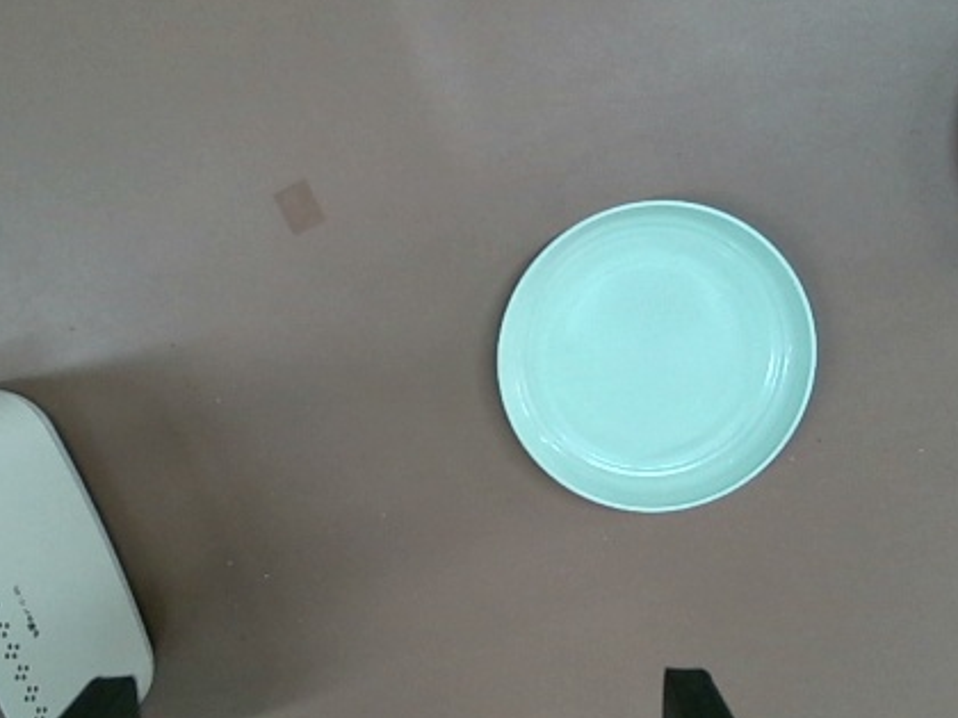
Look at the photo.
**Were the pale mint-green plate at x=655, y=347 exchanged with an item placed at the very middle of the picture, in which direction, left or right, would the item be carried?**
right

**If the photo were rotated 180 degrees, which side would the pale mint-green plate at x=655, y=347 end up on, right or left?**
left

